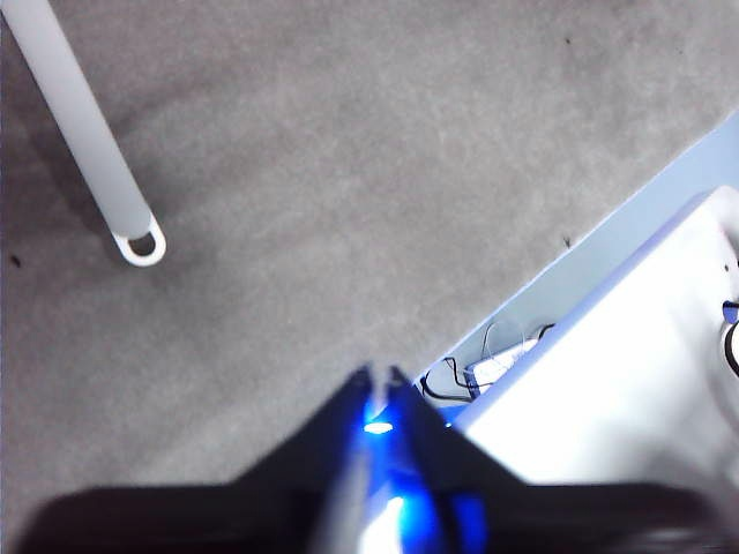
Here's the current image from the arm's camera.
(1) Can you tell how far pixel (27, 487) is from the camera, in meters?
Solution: 0.209 m
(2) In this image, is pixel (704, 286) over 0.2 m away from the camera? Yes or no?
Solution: Yes
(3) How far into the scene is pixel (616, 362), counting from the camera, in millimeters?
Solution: 356 mm
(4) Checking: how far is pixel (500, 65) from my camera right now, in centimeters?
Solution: 37.1 cm
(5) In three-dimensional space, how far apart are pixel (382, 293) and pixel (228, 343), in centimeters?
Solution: 8.9 cm
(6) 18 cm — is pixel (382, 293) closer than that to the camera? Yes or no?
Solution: No
